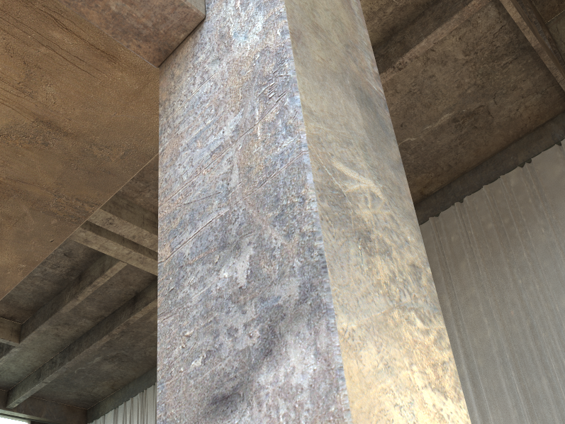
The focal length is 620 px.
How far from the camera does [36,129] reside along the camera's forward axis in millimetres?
3777

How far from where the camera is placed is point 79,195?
13.8ft

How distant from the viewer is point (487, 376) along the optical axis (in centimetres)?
1011

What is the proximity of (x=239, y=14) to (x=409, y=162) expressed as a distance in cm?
1011

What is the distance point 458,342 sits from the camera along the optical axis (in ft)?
35.5

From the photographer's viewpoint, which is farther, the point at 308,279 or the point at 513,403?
the point at 513,403

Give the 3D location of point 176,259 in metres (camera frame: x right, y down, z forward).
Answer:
(-0.36, 0.16, 2.13)

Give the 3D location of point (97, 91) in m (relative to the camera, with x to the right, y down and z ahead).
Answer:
(-1.01, -0.64, 3.62)

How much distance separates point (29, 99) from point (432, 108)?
8.77 meters

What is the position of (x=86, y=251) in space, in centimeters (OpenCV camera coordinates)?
(-417, 85, 1344)

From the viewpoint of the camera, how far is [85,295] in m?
13.7

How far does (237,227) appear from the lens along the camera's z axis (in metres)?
1.95

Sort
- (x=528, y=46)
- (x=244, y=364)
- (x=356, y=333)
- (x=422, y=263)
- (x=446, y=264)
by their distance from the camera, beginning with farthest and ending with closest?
(x=446, y=264) → (x=528, y=46) → (x=422, y=263) → (x=244, y=364) → (x=356, y=333)

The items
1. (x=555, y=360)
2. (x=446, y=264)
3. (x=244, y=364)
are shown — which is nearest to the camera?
(x=244, y=364)

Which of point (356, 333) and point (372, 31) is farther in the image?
point (372, 31)

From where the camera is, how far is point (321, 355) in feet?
4.81

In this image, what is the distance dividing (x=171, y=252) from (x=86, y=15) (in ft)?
3.65

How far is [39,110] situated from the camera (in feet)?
12.1

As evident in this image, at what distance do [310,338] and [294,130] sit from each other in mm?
696

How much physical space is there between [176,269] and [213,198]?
268 millimetres

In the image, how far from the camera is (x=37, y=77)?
11.5ft

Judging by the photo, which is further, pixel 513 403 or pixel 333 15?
pixel 513 403

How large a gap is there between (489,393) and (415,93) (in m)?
5.22
